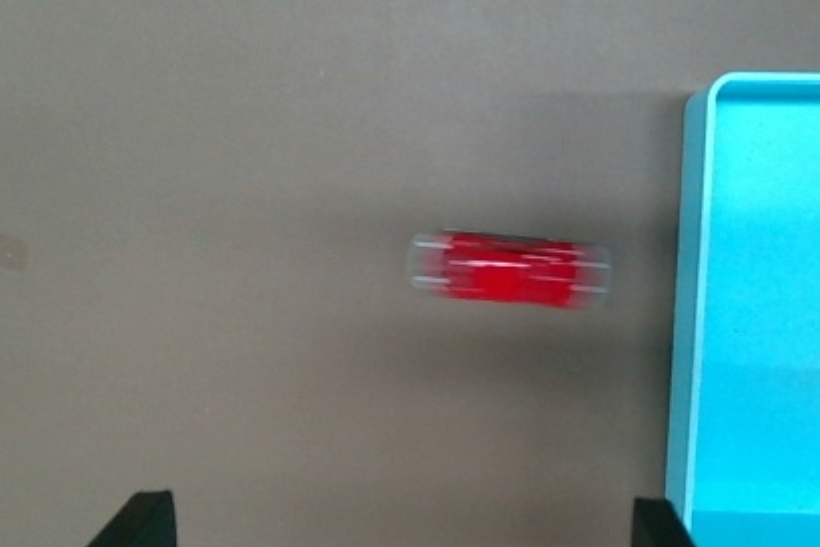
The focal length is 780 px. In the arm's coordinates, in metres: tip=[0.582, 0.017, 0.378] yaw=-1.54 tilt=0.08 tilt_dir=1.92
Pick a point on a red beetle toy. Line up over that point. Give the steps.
Red beetle toy: at (512, 269)
Going straight down, the gripper lands at: (481, 253)
Offset right in the image: about 0.020 m
Offset up in the image: about -0.010 m
Image right, in the arm's axes = (cos(yaw), sin(yaw)) = (cos(-1.54), sin(-1.54)) = (0.031, -1.000)
Image up, in the arm's axes = (-sin(yaw), cos(yaw)) = (1.000, 0.031)
Move = offset right * image right + offset up * image up = 0.020 * (0.031, -1.000) + (-0.010) * (1.000, 0.031) = (-0.009, -0.020) m
Goal = tip + move = (0.582, 0.017) + (-0.009, -0.020) = (0.573, -0.003) m
Distance to move = sqrt((-0.009)^2 + (-0.020)^2) = 0.022 m
Already lined up (within 0.02 m)? 0.022 >= 0.02, so no
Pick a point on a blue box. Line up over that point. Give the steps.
Blue box: at (690, 315)
Going straight down, the gripper lands at: (481, 253)
Offset right in the image: about 0.129 m
Offset up in the image: about -0.035 m
Image right, in the arm's axes = (cos(yaw), sin(yaw)) = (cos(-1.54), sin(-1.54)) = (0.031, -1.000)
Image up, in the arm's axes = (-sin(yaw), cos(yaw)) = (1.000, 0.031)
Move = offset right * image right + offset up * image up = 0.129 * (0.031, -1.000) + (-0.035) * (1.000, 0.031) = (-0.031, -0.130) m
Goal = tip + move = (0.582, 0.017) + (-0.031, -0.130) = (0.551, -0.113) m
Distance to move = sqrt((-0.031)^2 + (-0.130)^2) = 0.134 m
Already lined up (within 0.02 m)? 0.134 >= 0.02, so no
